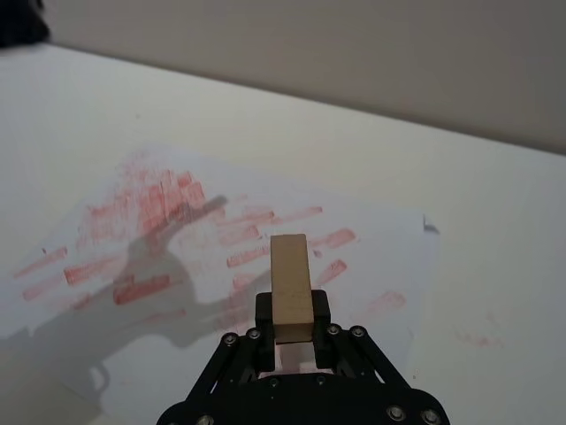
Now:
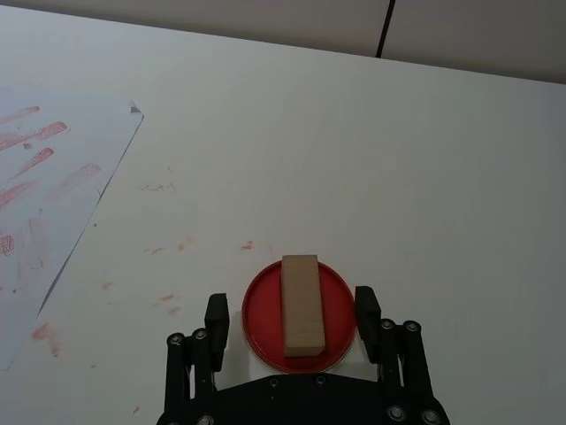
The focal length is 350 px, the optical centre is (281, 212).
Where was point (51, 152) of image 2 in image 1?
[344, 267]
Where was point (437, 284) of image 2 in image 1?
out of view
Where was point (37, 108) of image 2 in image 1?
[320, 209]
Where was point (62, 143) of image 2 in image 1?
[354, 257]
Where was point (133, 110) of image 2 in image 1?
[427, 228]
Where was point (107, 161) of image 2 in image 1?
[410, 290]
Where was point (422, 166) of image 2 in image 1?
out of view
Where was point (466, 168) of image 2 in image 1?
out of view
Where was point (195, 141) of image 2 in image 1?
[512, 282]
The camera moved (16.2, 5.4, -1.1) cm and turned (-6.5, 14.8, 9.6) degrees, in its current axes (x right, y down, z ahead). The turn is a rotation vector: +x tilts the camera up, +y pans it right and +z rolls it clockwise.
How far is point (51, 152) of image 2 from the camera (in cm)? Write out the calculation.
Match in image 1: (344, 267)
Lens distortion: small
With the camera's turn undone = (344, 267) rotated by (6.5, -14.8, -9.6) degrees = (258, 223)
Shift in x = 258 - 51 = 207 px
Pixels from centre = 258 - 281 = -23 px
Depth = (focal length * move right - pixels from centre * move ahead) / shift = (350 * 16.2 - (-23) * (-1.1)) / 207 = (5670 - 25.3) / 207 = 5644.7 / 207 = 27.3 cm
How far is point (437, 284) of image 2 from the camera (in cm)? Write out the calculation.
Match in image 1: out of view, so can't triangulate
Depth ~ 21.3 cm
